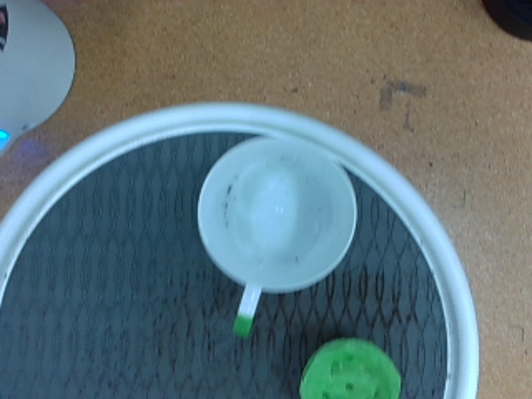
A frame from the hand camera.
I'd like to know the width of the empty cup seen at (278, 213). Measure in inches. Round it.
3 in.
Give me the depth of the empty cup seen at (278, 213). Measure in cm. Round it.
30 cm.
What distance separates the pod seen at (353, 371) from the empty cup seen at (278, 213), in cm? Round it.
10 cm.
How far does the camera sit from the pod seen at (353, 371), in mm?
274 mm.
